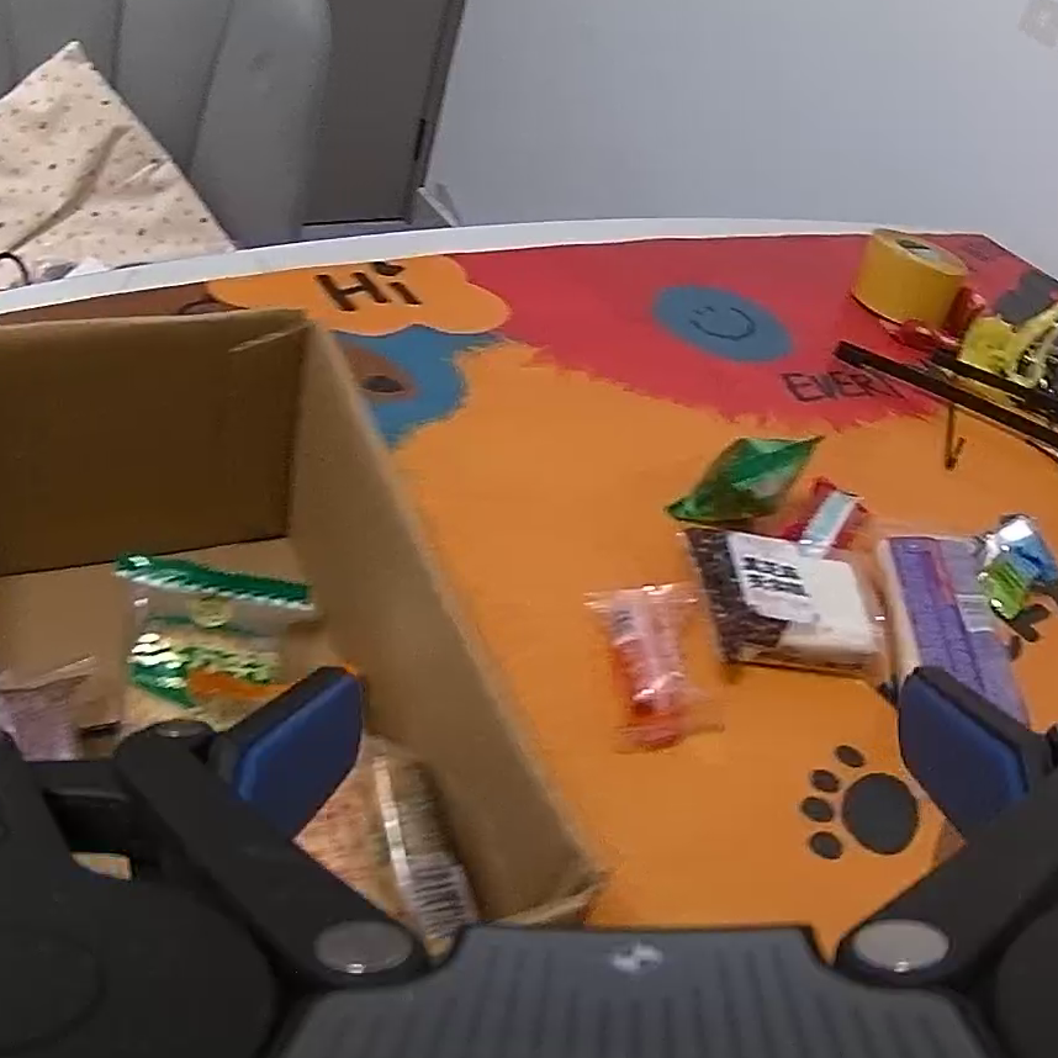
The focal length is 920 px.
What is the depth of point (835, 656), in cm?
35.0
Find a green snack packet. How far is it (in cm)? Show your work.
Pixel: (741, 485)
Edges: (720, 453), (774, 505)
Size in the image = sqrt((774 - 720)**2 + (505 - 453)**2) = 75 px
Physical size ~ 3.3 cm
Depth = focal length * physical size / size in the image = 920 * 3.3 / 75 = 40.5 cm
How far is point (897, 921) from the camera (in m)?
0.063
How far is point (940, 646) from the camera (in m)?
0.350
